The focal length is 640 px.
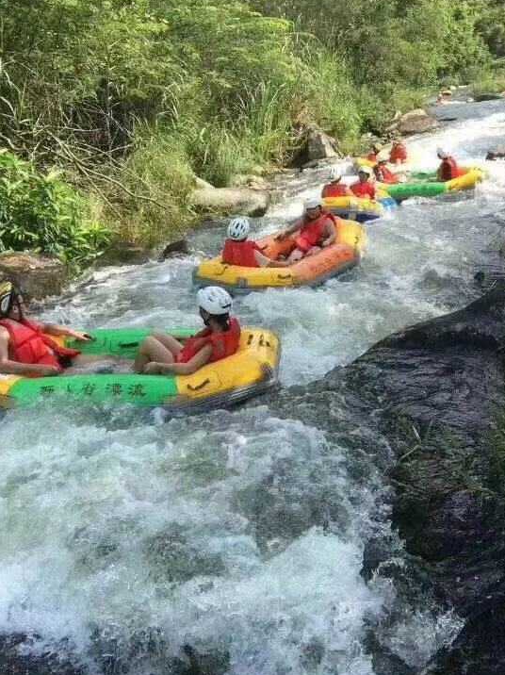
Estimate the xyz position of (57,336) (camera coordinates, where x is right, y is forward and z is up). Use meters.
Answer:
(-1.63, 5.42, 0.01)

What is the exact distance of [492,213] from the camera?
9328 mm

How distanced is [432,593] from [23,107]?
300 inches

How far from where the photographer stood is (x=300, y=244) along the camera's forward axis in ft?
25.0

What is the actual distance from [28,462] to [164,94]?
7369mm

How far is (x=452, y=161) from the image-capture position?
10640mm

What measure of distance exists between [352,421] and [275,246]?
12.7 feet

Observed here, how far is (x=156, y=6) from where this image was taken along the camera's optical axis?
32.7 feet

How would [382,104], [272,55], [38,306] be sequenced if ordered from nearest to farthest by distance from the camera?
[38,306] < [272,55] < [382,104]

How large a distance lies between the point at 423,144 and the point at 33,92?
962 centimetres

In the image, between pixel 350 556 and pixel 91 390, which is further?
pixel 91 390

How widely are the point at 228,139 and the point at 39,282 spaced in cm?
556

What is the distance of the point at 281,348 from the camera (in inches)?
216

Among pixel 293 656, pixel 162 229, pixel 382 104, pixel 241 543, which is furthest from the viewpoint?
pixel 382 104

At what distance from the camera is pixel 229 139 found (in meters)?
11.3

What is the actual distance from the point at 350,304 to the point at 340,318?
0.38 metres

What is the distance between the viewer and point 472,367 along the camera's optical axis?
4485mm

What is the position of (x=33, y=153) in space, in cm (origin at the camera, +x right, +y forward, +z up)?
(-287, 844, 241)

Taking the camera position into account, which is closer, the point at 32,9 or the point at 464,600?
the point at 464,600

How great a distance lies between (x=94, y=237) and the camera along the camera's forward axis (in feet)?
26.5

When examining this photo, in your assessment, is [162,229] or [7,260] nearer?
[7,260]

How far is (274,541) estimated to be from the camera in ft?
11.1

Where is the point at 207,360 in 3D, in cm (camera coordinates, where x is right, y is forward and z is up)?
(-34, 487, -17)
